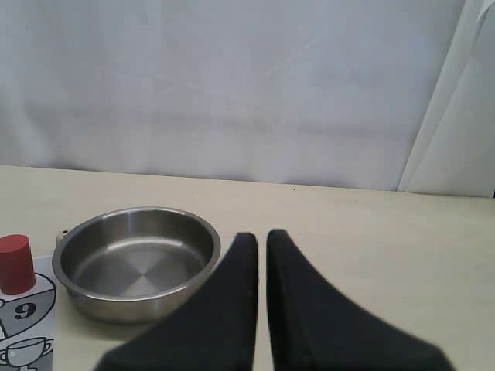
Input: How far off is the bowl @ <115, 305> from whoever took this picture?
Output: About 35.6 centimeters
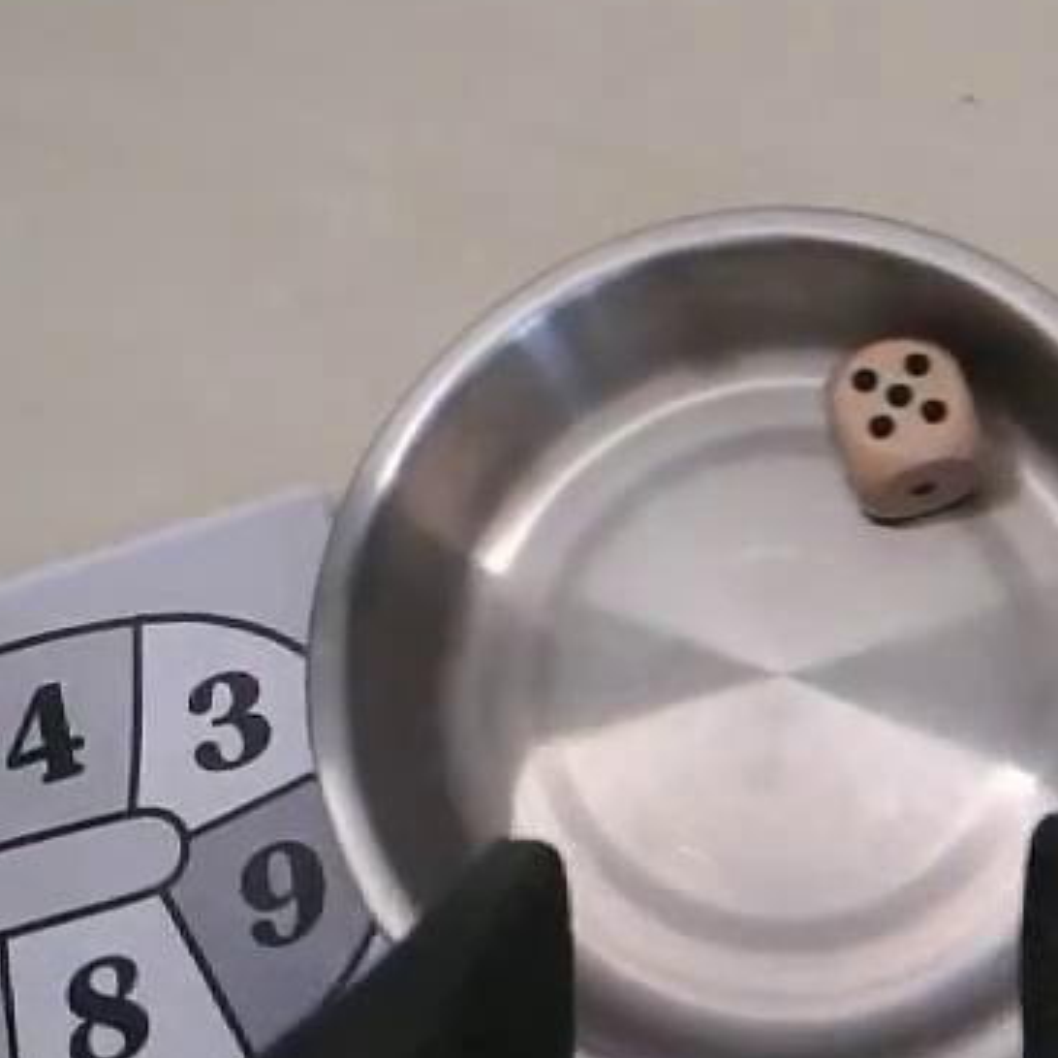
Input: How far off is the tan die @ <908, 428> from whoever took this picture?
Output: About 29.4 centimeters
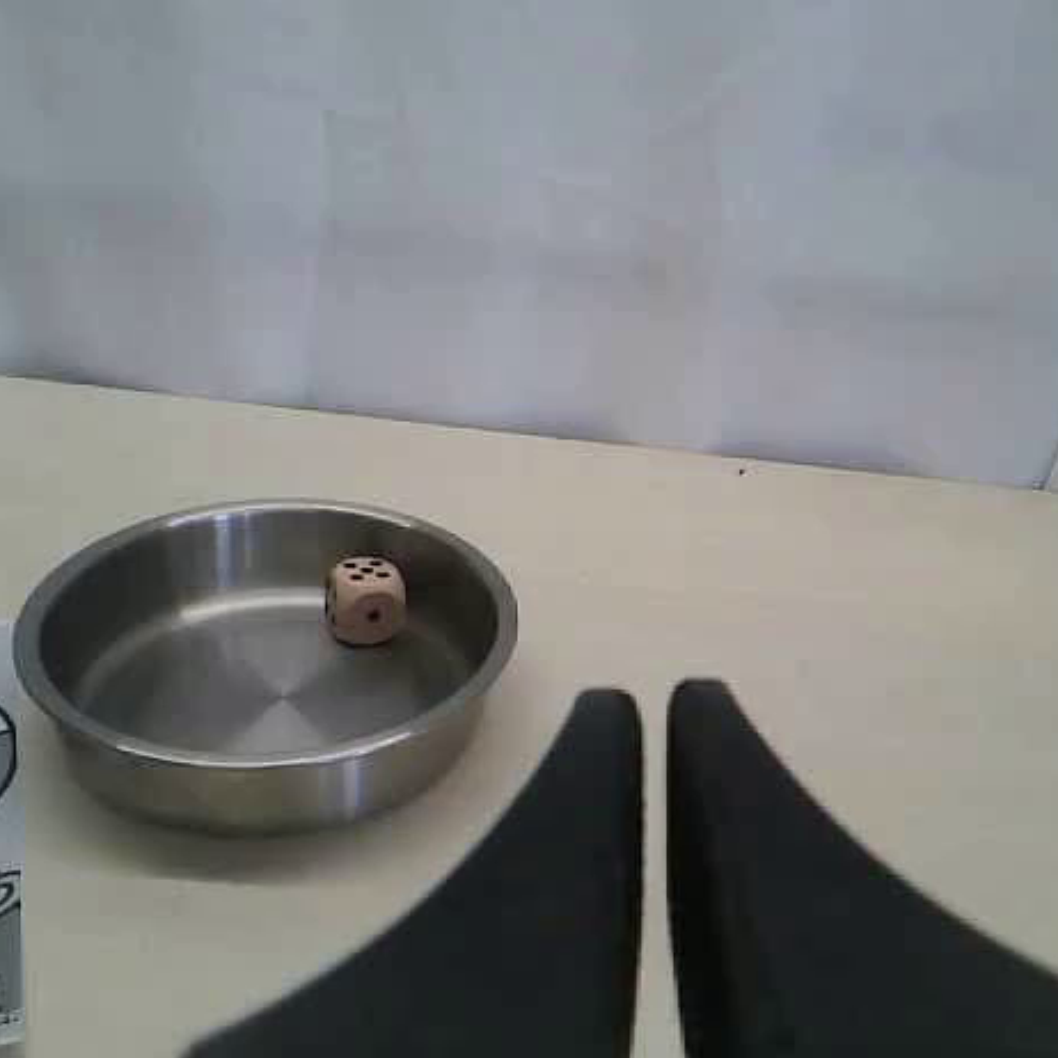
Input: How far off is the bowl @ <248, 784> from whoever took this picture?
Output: About 35.7 centimeters
